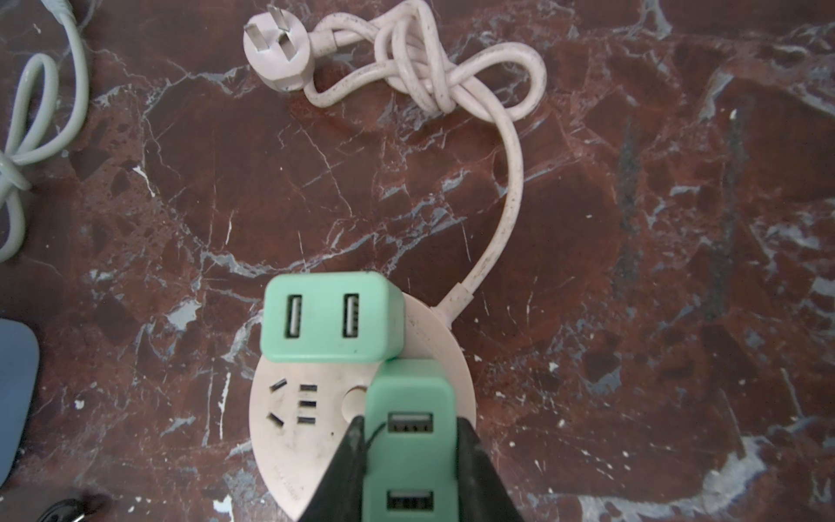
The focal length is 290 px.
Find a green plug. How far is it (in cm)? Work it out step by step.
Location: (410, 483)
Endpoints: (366, 440), (456, 440)
Apparent size = 456 - 366 = 90 px
Real size ≈ 2.4 cm
Distance = focal length × real size / apparent size = 290 × 2.4 / 90 = 7.7 cm
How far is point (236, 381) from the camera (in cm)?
16.5
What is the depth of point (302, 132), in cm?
18.6
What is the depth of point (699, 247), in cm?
14.9
